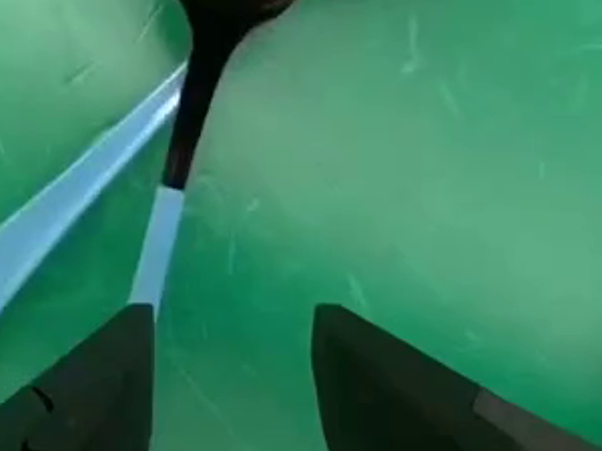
> Find the distance between the spot at pixel (x=342, y=101) and the camera.
1. 43 mm 2. 142 mm 3. 24 mm 4. 78 mm
2
> From the camera, how far is the spot at pixel (x=263, y=217)?
1. 214 mm 2. 89 mm 3. 138 mm 4. 332 mm
3
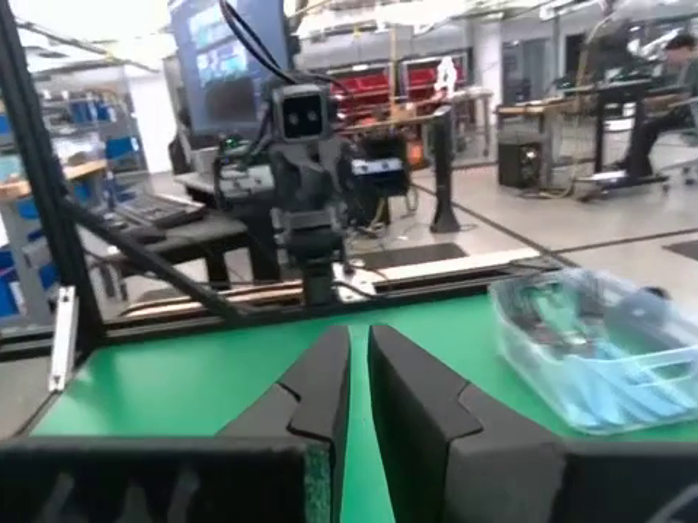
> Find the distance between the spot at pixel (x=380, y=55) and the camera.
1. 4625 mm 2. 2726 mm
1
> From the camera, how far is the spot at pixel (x=512, y=221)?
1. 3966 mm 2. 6208 mm 3. 9717 mm
1
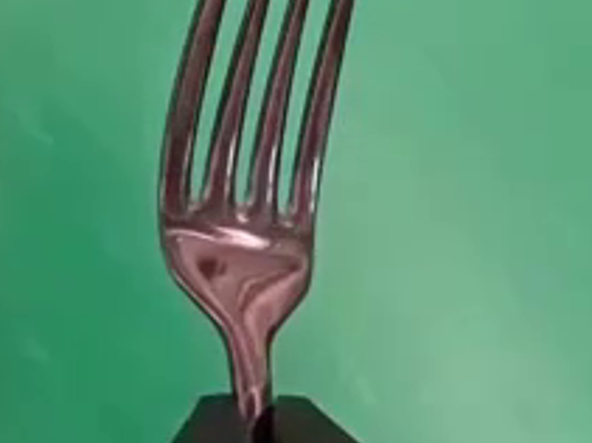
> Find the distance between the spot at pixel (x=281, y=427) and the camera.
1. 23 mm 2. 95 mm 3. 194 mm 4. 47 mm
2
> From the camera, how far is the spot at pixel (x=37, y=60)?
1. 65 mm 2. 261 mm 3. 130 mm
2
